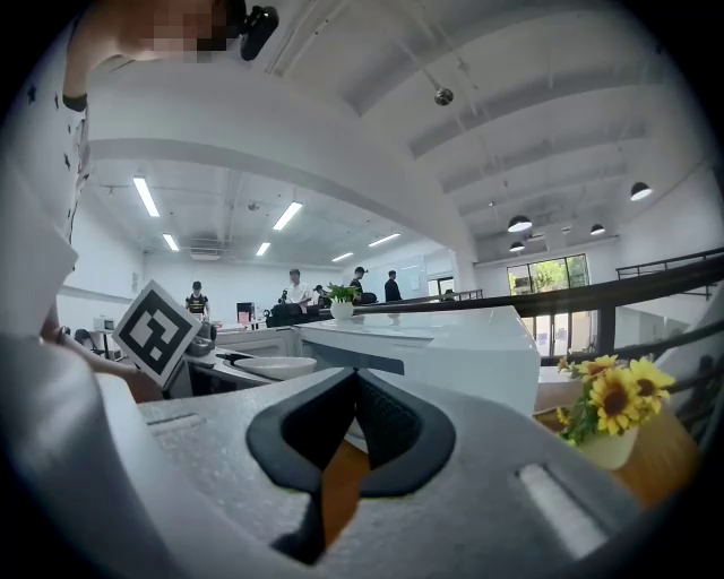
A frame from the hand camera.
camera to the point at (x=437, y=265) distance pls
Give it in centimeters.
468.4 centimeters or so.
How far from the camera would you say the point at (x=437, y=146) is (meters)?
That's 2.392 meters.
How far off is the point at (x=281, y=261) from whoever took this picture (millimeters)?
Estimated at 4900 millimeters.
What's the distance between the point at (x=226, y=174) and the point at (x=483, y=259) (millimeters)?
They're about 6959 millimeters apart.
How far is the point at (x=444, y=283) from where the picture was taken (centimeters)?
Somewhere near 465.5 centimeters.
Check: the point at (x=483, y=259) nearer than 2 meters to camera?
nope
